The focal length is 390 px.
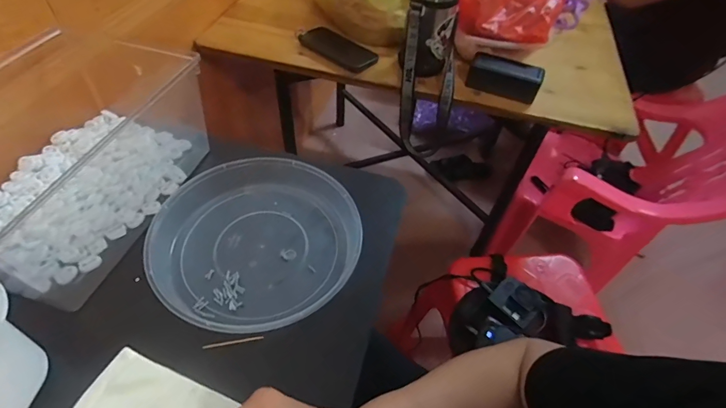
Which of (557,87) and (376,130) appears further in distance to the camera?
(376,130)

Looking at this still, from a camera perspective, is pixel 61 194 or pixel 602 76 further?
pixel 602 76

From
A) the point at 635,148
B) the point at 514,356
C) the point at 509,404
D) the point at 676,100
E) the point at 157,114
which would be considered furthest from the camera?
the point at 635,148

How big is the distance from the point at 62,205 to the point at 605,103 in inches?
39.17

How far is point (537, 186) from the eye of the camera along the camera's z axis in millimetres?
1207

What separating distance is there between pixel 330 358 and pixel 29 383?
0.30 m

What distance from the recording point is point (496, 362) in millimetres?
386

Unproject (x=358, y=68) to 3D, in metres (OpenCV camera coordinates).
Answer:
(-0.009, -0.278, 0.797)

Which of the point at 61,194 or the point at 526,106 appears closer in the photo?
the point at 61,194

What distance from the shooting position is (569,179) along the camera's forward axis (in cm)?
98.0

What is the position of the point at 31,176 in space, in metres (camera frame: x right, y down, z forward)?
(-0.409, -0.034, 0.480)

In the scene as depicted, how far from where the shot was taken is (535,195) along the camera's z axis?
116.1 centimetres

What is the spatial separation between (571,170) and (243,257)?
84.2 centimetres

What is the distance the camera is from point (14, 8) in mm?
464

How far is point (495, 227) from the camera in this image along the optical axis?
1.30 m

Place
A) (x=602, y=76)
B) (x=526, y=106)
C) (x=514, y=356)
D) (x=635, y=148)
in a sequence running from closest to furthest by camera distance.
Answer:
(x=514, y=356) < (x=526, y=106) < (x=602, y=76) < (x=635, y=148)

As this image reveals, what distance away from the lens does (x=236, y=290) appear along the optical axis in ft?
1.43

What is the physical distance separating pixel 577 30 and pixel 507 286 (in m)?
0.72

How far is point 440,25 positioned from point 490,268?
18.88 inches

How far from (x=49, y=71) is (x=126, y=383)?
1.349 ft

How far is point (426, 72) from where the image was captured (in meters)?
0.74

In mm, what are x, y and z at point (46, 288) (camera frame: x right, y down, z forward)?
(-337, 90, 414)

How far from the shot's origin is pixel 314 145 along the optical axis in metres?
1.72
